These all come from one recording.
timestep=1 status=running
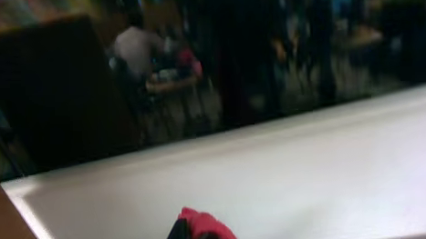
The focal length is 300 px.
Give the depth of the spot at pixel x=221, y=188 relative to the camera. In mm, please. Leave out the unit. 732
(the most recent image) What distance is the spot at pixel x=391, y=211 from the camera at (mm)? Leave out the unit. 749
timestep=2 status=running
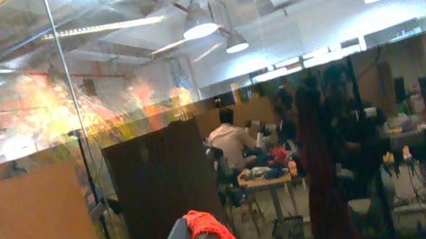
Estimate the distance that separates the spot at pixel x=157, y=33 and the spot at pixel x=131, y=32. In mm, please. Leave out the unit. 80
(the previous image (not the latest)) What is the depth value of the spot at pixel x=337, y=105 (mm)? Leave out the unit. 692
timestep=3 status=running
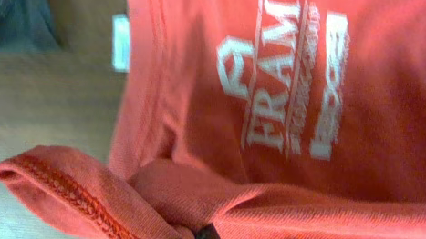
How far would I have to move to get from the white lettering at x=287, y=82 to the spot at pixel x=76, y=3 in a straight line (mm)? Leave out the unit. 153
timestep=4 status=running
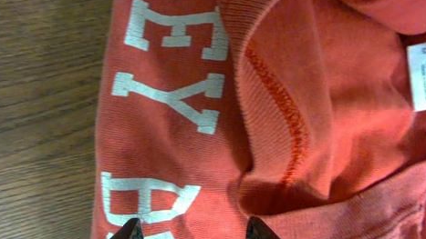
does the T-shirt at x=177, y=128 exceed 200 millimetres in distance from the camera No.
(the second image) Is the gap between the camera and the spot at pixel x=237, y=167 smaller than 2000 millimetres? Yes.
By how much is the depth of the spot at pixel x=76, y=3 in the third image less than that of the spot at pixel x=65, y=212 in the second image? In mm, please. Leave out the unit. 509
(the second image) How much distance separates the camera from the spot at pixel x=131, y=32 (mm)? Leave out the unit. 803
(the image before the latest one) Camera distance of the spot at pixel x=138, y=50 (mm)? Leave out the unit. 196
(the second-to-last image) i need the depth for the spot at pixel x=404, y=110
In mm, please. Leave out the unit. 219
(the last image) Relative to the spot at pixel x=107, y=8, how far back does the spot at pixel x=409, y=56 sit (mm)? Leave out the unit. 20
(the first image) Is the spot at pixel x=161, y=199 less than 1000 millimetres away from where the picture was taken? Yes.
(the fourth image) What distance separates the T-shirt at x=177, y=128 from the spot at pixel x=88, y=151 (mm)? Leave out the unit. 52
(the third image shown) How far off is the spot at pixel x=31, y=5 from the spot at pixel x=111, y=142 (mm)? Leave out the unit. 98
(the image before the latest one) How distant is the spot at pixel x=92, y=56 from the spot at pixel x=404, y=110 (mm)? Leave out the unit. 222
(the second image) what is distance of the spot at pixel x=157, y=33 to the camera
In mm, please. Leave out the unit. 778
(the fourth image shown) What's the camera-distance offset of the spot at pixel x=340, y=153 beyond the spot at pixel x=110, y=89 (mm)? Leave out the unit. 33
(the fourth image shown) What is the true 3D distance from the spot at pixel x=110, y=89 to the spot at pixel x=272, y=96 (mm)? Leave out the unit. 58
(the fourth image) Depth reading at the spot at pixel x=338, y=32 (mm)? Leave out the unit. 126
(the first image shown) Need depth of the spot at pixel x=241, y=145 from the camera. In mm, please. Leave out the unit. 681
